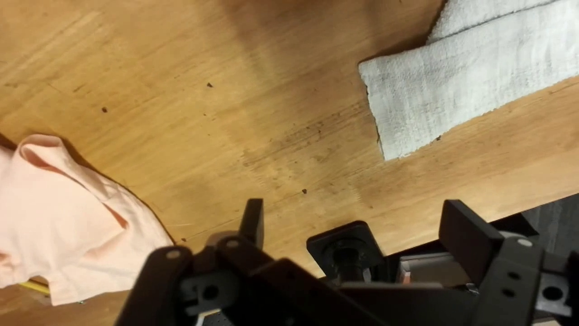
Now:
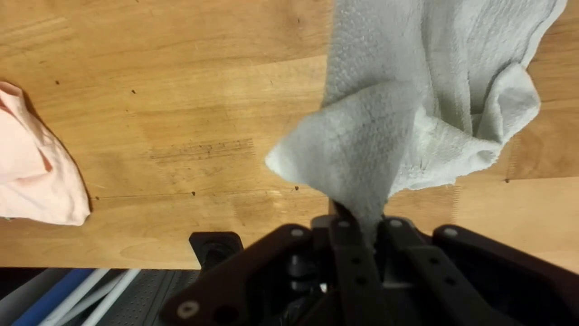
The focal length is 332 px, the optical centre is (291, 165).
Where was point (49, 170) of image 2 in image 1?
[124, 226]
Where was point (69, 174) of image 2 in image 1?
[147, 223]
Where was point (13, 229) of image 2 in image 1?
[90, 310]
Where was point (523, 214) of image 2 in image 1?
out of view
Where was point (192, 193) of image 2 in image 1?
[303, 191]
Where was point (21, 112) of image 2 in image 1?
[70, 164]
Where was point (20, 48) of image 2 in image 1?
[44, 79]
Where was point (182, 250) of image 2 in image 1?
[298, 262]
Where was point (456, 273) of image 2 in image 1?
on the gripper
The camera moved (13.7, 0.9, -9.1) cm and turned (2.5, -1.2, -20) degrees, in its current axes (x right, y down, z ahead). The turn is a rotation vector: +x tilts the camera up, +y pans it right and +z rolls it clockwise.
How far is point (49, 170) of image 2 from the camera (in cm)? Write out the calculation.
In image 1: (124, 226)
Lens distortion: small
Without the rotation = (124, 226) rotated by (-2.5, 1.2, 20) degrees = (119, 181)
Parallax in x = 119 - 49 = 70 px
Pixels from centre = 119 - 291 = -172 px
Depth = (focal length · move right - pixels from centre · move ahead) / parallax = (332 · 13.7 - (-172) · (-9.1)) / 70 = (4548.4 - 1565.2) / 70 = 2983.2 / 70 = 42.6 cm
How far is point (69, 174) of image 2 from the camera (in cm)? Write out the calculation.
In image 1: (147, 223)
Lens distortion: small
Without the rotation = (147, 223) rotated by (-2.5, 1.2, 20) degrees = (141, 186)
Parallax in x = 141 - 69 = 72 px
Pixels from centre = 141 - 291 = -150 px
Depth = (focal length · move right - pixels from centre · move ahead) / parallax = (332 · 13.7 - (-150) · (-9.1)) / 72 = (4548.4 - 1365) / 72 = 3183.4 / 72 = 44.2 cm
